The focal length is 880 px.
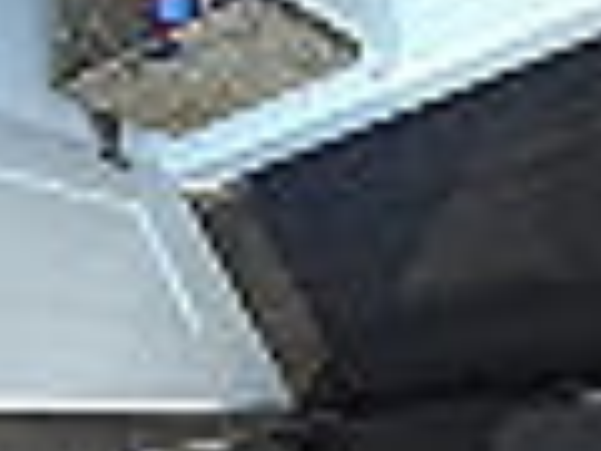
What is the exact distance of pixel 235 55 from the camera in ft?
3.33

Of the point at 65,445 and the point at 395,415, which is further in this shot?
the point at 65,445

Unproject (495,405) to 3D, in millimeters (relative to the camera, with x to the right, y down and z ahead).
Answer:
(163, 150, 720)

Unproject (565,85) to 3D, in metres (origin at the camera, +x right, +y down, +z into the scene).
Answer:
(0.302, -0.160, 0.965)

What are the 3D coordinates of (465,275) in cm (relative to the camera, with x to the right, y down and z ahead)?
(19.3, 5.8, 100.5)

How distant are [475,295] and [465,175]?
144mm

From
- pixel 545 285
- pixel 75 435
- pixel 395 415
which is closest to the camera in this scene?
pixel 395 415

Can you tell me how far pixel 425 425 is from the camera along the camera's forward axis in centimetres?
75.5

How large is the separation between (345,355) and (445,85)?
354 mm

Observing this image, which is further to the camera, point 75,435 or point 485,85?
point 75,435

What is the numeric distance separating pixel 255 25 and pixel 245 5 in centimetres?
4.2

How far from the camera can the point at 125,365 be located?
904mm

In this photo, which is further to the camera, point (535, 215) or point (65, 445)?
point (65, 445)

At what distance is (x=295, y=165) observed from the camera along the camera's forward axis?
3.910ft

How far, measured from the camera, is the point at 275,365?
112.3cm

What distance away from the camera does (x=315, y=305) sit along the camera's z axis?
1.13m

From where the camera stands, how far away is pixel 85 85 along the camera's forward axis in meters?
1.05

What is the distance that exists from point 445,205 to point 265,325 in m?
0.30

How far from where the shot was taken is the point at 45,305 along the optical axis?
0.88 m

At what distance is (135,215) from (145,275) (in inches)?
3.99

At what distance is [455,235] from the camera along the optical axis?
102.1 centimetres

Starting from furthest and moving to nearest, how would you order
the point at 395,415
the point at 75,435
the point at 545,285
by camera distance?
the point at 75,435 → the point at 545,285 → the point at 395,415

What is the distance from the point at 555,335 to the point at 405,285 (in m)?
0.20
